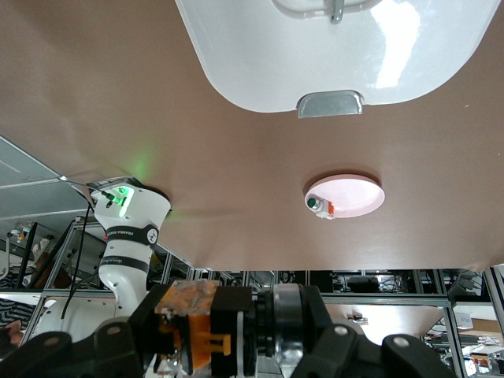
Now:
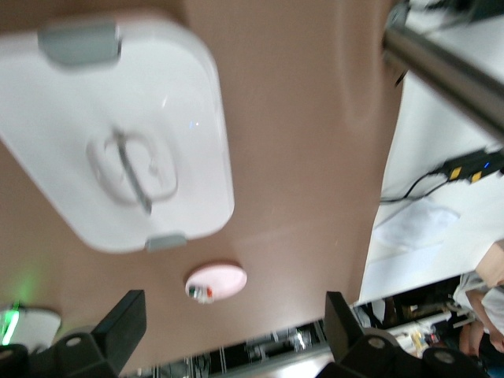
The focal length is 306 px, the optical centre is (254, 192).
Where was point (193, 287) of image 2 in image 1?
[313, 198]
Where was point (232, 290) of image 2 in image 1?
[360, 210]
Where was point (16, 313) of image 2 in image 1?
[132, 189]
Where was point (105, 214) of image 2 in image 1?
[255, 34]
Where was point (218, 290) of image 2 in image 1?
[342, 207]
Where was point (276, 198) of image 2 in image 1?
[485, 83]
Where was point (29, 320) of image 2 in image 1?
[143, 197]
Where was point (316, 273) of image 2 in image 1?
[473, 213]
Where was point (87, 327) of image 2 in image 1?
[195, 218]
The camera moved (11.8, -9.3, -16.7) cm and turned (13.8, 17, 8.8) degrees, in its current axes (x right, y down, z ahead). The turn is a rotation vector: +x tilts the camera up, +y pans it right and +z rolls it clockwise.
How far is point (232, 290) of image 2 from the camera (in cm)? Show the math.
Match in image 1: (360, 210)
Lens distortion: small
Without the rotation = (360, 210) rotated by (-13.8, -17, -8.8) degrees = (274, 274)
Shift in x = 274 − 232 = 42 px
Pixels from centre = 274 − 254 = 20 px
Depth = (focal length × move right − pixels from centre × move ahead) / shift = (306 × 11.8 − 20 × (-16.7)) / 42 = (3610.8 − (-334)) / 42 = 3944.8 / 42 = 93.9 cm
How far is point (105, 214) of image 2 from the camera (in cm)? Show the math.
Match in image 1: (255, 34)
Lens distortion: small
Without the rotation = (255, 34) rotated by (-13.8, -17, -8.8) degrees = (147, 121)
Shift in y = 121 − 214 = -93 px
Pixels from centre = 121 − 192 = -71 px
Depth = (focal length × move down − pixels from centre × move ahead) / shift = (306 × (-9.3) − (-71) × (-16.7)) / (-93) = (-2845.8 − 1185.7) / (-93) = -4031.5 / (-93) = 43.3 cm
